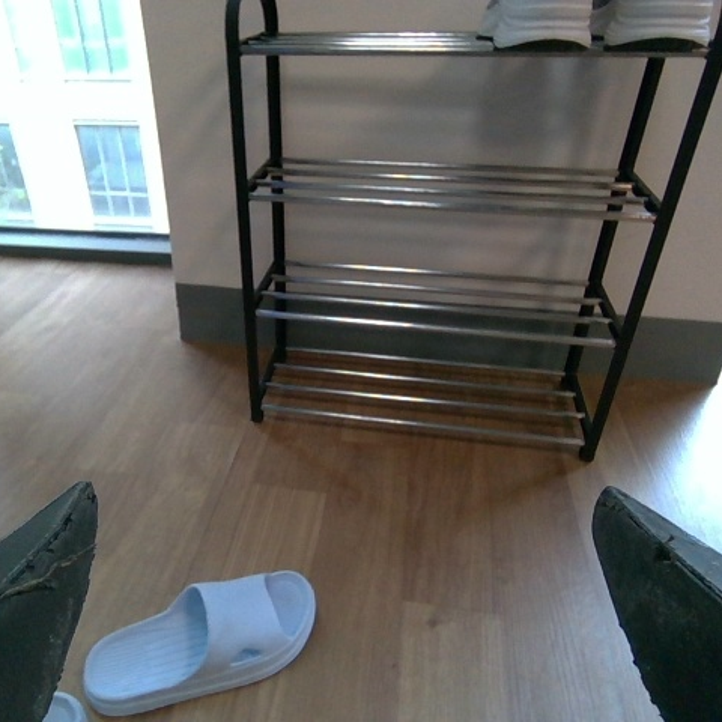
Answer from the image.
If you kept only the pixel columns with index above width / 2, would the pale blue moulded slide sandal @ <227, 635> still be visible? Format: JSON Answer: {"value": "no"}
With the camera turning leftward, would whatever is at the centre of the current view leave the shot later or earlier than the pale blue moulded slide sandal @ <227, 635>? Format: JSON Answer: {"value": "earlier"}
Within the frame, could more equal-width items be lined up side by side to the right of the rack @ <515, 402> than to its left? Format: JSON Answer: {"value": "no"}
